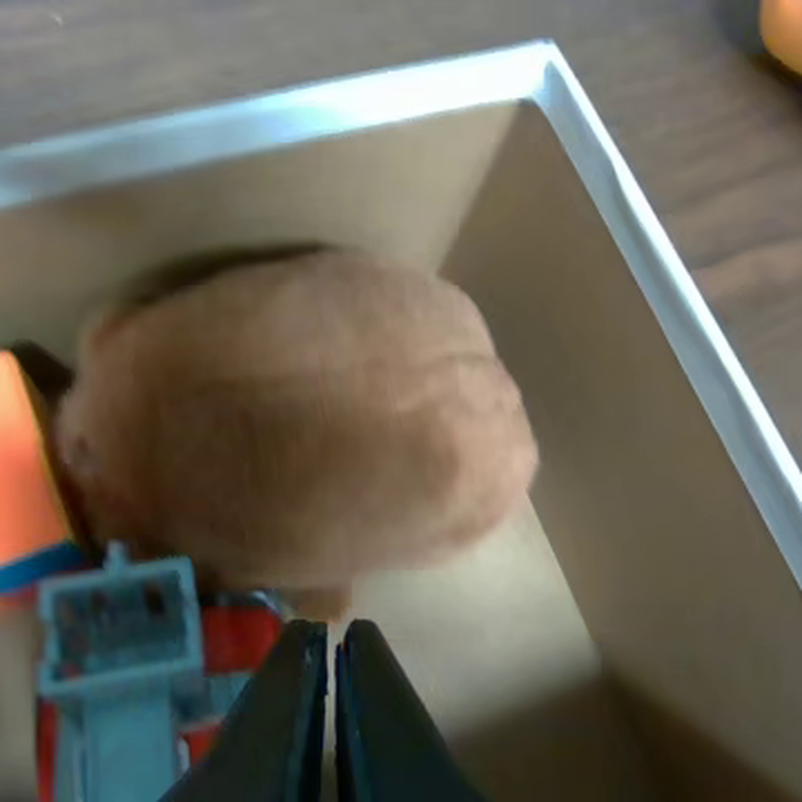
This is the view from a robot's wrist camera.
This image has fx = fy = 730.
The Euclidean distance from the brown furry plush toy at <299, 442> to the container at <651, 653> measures twelve centimetres.
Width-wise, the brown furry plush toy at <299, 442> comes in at ten centimetres.
